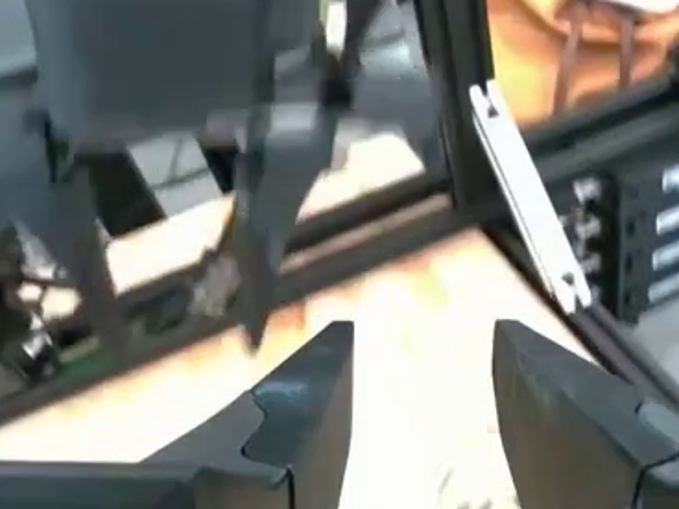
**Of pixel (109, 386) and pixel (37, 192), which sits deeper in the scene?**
Pixel (109, 386)

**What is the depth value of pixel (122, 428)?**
399mm

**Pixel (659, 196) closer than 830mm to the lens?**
Yes

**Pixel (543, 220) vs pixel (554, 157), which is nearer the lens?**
Pixel (543, 220)

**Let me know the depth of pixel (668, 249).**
503mm

